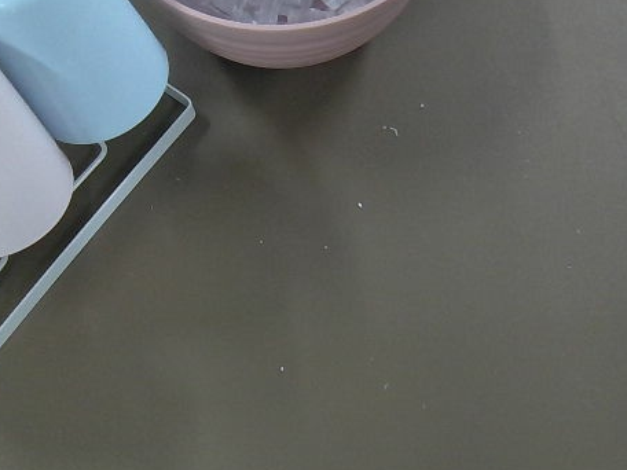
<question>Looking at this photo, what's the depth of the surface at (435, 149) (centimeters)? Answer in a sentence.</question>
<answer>Relative to the camera, the surface at (435, 149) sits at a depth of 40.8 centimetres.</answer>
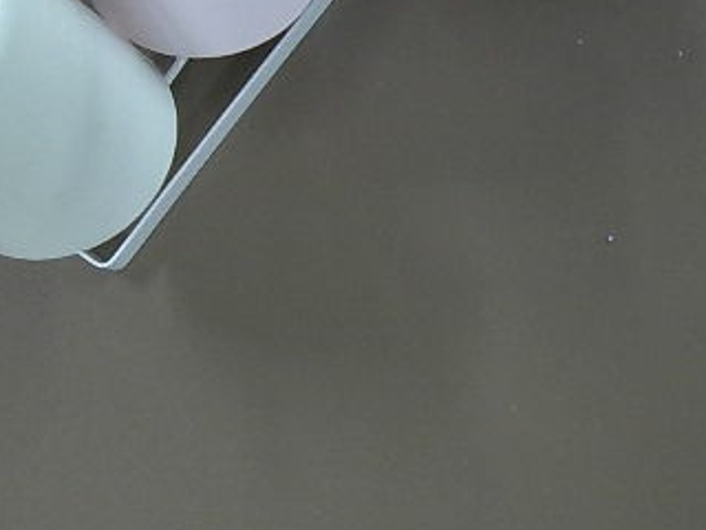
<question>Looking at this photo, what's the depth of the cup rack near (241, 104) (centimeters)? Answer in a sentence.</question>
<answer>Relative to the camera, the cup rack near (241, 104) sits at a depth of 40.1 centimetres.</answer>
